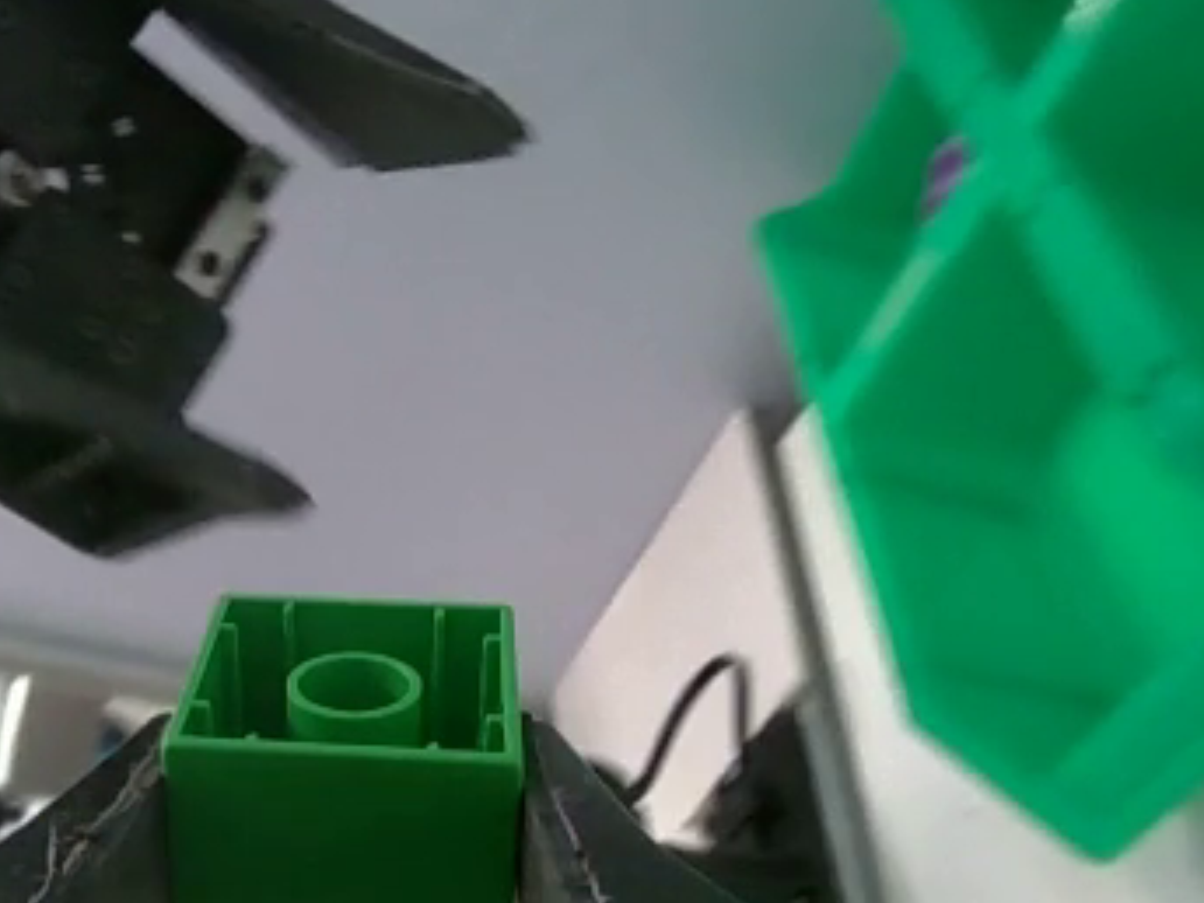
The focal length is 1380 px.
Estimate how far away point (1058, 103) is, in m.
0.407
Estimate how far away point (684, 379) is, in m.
0.745
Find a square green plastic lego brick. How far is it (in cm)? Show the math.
Pixel: (348, 733)
Edges: (165, 762), (522, 775)
Size in the image = sqrt((522 - 165)^2 + (775 - 762)^2) = 357 px
Actual size: about 3.1 cm
Depth = focal length * actual size / size in the image = 1380 * 3.1 / 357 = 12.0 cm
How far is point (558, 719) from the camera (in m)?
0.929
